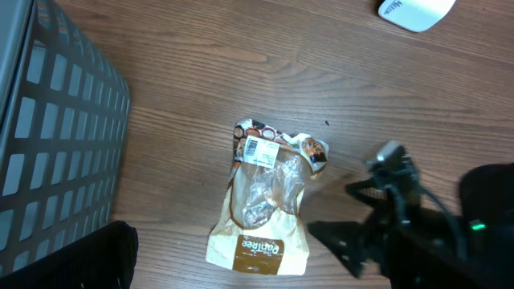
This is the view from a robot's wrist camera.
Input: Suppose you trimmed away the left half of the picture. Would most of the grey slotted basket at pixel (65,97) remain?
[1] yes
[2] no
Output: [2] no
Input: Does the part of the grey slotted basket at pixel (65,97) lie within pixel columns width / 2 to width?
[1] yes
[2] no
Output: [2] no
